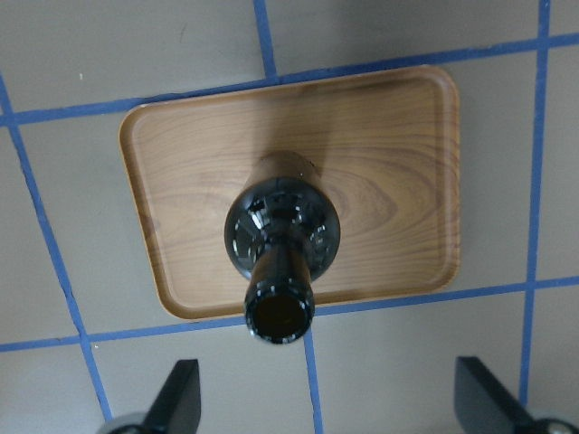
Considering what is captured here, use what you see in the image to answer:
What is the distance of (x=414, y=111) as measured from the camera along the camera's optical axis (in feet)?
1.315

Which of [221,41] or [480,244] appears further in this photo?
[480,244]

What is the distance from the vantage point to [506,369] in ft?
1.612

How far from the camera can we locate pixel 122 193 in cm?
42.8

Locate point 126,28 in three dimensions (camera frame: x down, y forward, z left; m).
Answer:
(-0.172, 0.382, 0.153)

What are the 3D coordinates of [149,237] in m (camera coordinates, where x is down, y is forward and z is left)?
(0.022, 0.442, 0.152)

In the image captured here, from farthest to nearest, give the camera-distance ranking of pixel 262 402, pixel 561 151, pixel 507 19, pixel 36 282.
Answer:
pixel 262 402 > pixel 36 282 > pixel 561 151 > pixel 507 19

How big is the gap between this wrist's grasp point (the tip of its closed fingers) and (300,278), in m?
0.050

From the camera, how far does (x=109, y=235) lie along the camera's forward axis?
44.4 centimetres

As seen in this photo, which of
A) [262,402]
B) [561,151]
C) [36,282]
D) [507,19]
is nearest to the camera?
[507,19]

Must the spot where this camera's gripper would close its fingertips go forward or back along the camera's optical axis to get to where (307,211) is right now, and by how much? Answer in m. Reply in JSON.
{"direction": "forward", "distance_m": 0.090}

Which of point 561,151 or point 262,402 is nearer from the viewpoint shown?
point 561,151

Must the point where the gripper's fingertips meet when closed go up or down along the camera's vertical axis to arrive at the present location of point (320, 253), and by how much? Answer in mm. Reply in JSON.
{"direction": "up", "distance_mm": 36}

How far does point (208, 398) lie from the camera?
20.00 inches

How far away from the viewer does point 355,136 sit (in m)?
0.409

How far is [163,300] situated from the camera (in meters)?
0.464

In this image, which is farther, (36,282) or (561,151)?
(36,282)

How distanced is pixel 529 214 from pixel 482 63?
0.164 metres

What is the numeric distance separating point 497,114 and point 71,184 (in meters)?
0.429

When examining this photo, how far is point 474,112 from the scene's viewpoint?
1.322 ft

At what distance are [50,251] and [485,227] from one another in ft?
1.522

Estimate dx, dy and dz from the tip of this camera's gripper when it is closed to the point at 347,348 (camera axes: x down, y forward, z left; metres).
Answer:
(0.095, 0.326, -0.051)

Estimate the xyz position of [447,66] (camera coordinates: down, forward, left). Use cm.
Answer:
(-13.9, 38.9, -14.3)

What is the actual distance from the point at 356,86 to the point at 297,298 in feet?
0.864

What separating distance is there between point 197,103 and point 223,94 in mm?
28

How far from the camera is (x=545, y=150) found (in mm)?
414

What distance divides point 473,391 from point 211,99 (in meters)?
0.343
